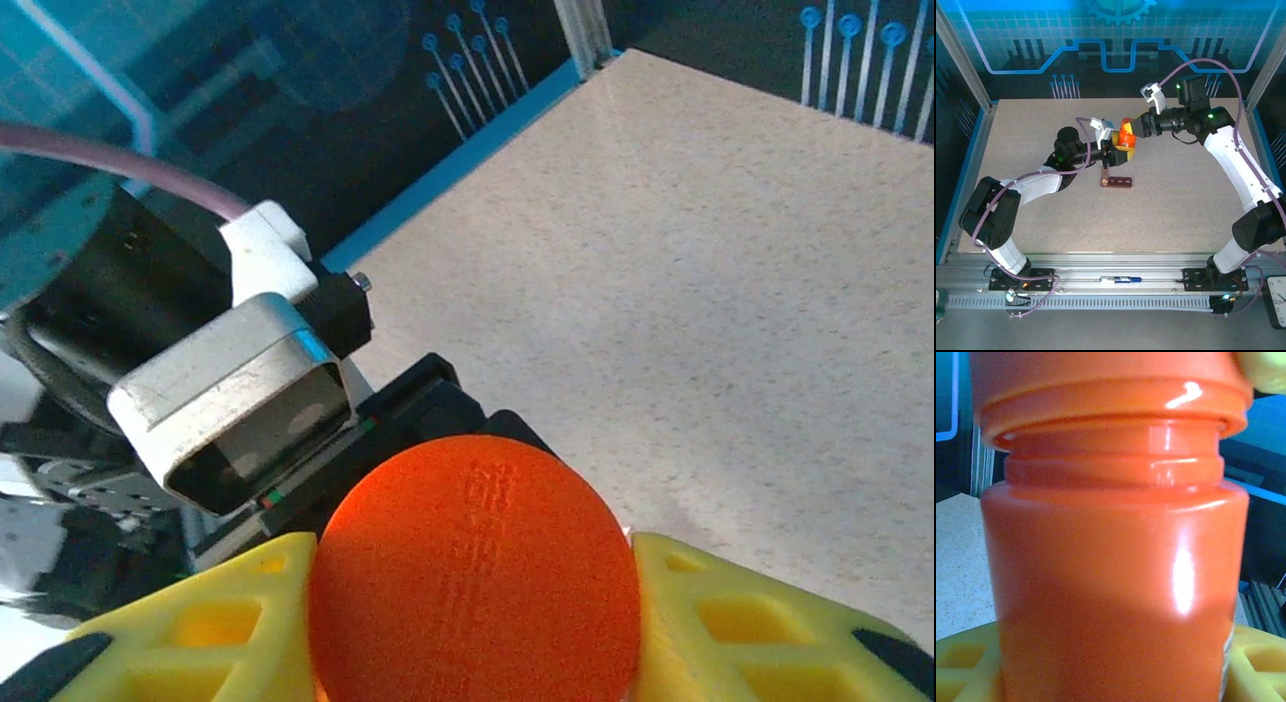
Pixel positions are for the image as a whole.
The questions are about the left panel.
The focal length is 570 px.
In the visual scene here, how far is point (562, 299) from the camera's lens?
0.55 meters

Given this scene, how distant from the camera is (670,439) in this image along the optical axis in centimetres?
43.1

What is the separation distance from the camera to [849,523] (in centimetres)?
35.3

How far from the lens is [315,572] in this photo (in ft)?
0.26

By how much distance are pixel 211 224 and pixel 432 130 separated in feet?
1.00

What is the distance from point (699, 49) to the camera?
0.62 meters

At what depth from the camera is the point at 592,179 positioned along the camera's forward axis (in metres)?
0.62

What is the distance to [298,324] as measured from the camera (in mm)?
121

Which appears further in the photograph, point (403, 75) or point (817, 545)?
point (403, 75)

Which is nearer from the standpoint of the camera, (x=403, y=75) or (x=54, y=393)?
(x=54, y=393)

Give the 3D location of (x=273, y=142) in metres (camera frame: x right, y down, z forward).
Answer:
(-0.227, -0.248, 0.660)

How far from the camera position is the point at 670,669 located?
5.8cm

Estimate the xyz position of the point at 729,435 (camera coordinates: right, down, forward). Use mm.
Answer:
(190, 57, 413)

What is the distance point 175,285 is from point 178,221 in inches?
21.52

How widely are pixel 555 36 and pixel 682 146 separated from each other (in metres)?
0.29

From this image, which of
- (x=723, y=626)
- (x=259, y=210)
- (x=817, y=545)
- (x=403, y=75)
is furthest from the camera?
(x=403, y=75)

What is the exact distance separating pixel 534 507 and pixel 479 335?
1.599 ft
